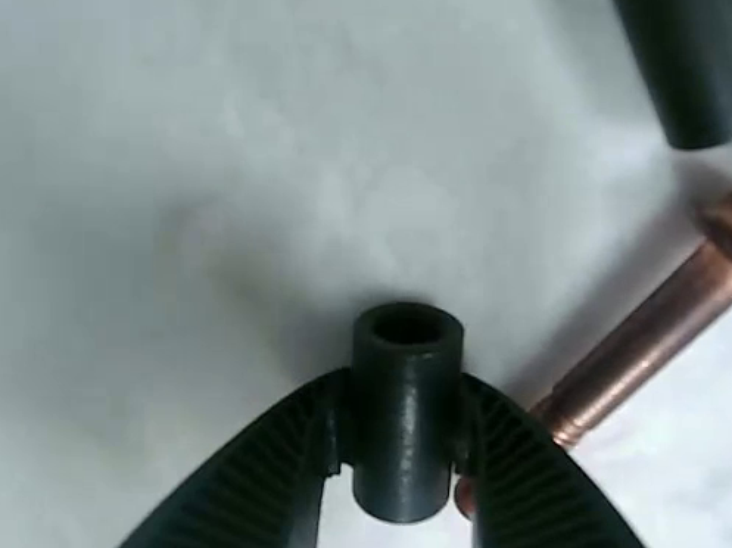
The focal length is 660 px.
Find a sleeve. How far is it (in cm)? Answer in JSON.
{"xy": [405, 376], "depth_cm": 12.1}
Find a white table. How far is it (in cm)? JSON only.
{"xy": [162, 170], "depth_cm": 13.6}
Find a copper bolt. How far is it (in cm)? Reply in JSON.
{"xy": [678, 324], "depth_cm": 12.8}
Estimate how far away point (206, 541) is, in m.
0.09
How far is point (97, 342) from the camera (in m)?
0.16
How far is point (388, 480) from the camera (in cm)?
13.1
